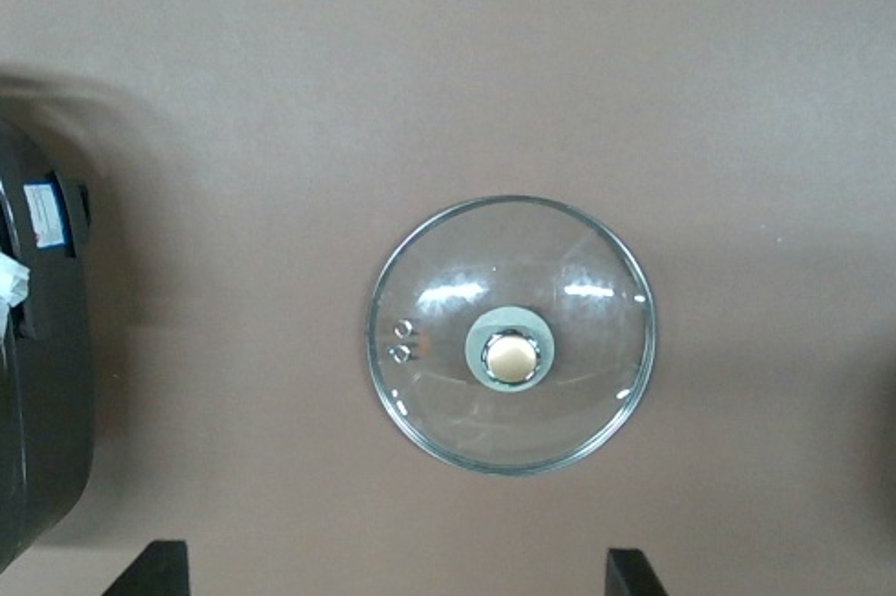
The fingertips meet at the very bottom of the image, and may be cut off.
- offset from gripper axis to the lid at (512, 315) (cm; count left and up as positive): -6.5, 2.9
